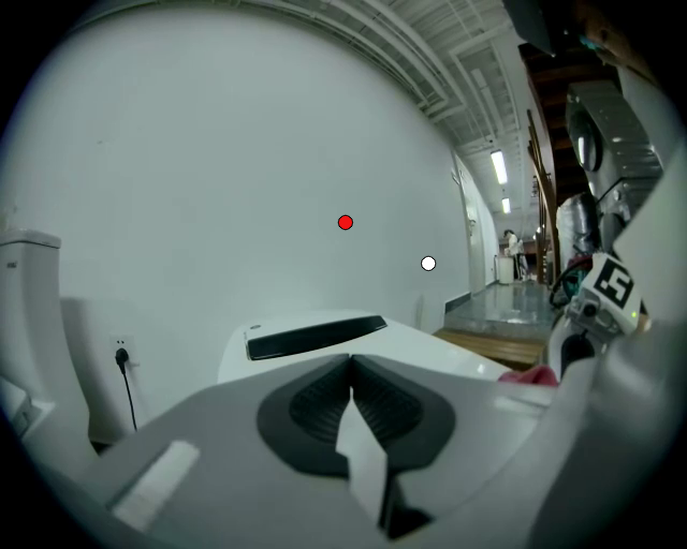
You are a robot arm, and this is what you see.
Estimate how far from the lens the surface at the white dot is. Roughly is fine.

Maybe 39 inches.

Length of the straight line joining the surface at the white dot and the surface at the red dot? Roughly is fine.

Around 27 inches.

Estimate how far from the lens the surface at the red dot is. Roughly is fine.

Its depth is about 24 inches.

